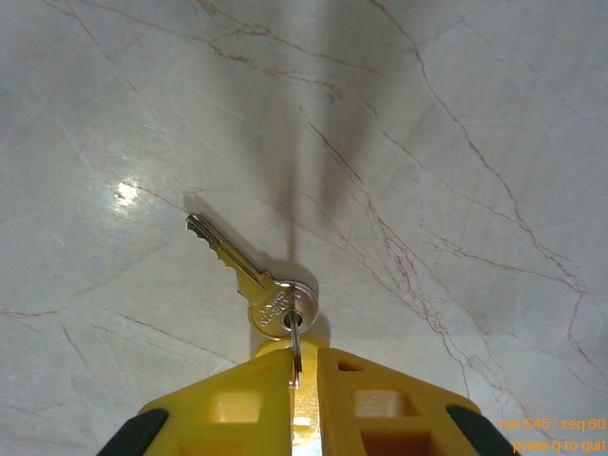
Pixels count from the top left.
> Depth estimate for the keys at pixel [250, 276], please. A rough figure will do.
about 4 inches
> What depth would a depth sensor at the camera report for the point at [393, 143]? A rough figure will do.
about 3 inches
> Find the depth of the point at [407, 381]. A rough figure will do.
about 3 inches
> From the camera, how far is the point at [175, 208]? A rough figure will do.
about 3 inches
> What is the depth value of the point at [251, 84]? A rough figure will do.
about 3 inches
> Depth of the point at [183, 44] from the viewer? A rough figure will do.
about 3 inches
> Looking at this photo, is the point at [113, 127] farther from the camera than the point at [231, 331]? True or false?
false
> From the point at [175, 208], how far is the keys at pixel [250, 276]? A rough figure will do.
about 1 inch
